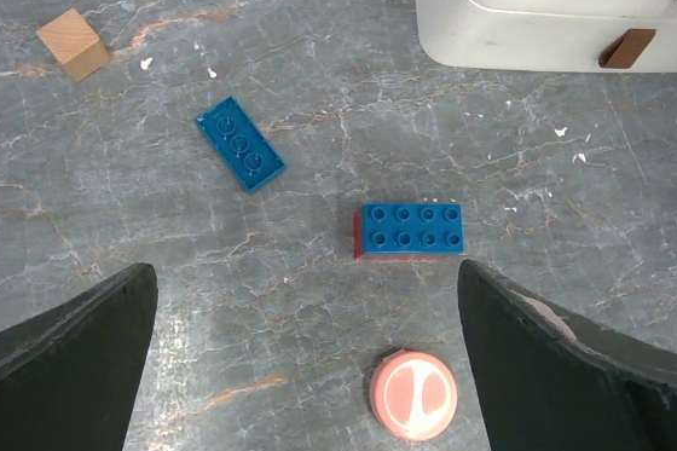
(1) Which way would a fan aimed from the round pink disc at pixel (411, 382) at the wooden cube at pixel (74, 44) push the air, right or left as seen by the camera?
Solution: Left
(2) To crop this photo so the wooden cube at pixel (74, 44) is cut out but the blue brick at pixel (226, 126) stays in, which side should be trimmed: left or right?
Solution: Left
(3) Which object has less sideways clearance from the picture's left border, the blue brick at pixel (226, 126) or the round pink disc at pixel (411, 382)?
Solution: The blue brick
